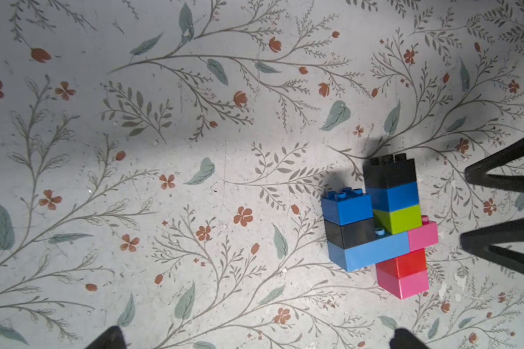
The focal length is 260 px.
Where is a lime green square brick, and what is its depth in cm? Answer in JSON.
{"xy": [401, 220], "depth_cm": 22.8}
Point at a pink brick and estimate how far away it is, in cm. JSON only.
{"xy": [404, 287], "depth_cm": 23.2}
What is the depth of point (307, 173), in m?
0.236
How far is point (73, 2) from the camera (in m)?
0.185
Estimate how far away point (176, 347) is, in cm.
21.9
